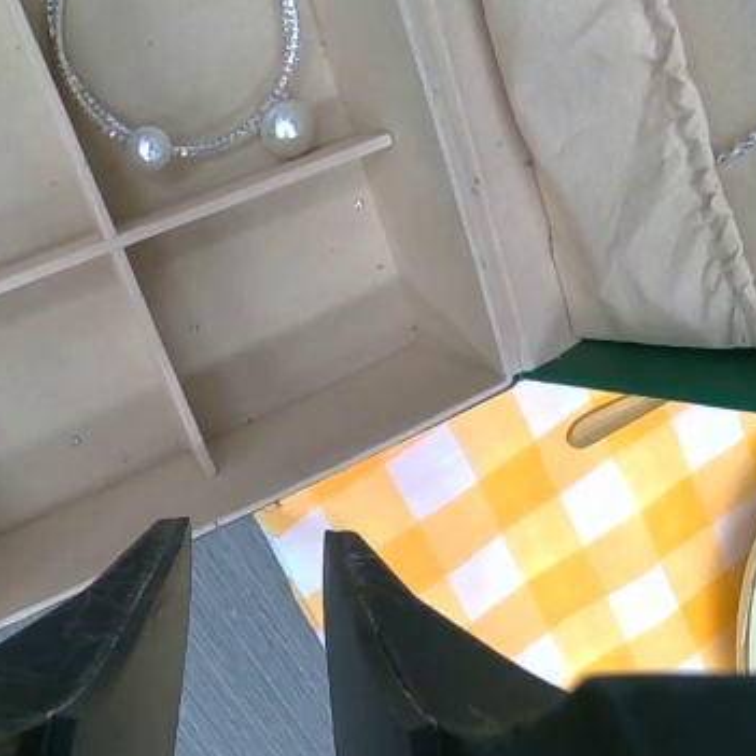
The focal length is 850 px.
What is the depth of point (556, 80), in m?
0.18
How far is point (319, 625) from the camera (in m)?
0.30
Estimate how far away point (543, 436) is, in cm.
30.1
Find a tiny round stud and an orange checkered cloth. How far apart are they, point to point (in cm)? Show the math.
Tiny round stud: at (287, 128), depth ~ 23.7 cm
Orange checkered cloth: at (593, 558), depth ~ 32.2 cm
Difference across the image ~ 17.8 cm
Depth difference = 32.2 - 23.7 = 8.5 cm
Straight-line distance = sqrt(difference across the image**2 + depth difference**2) = sqrt(17.8**2 + 8.5**2) = 19.7 cm
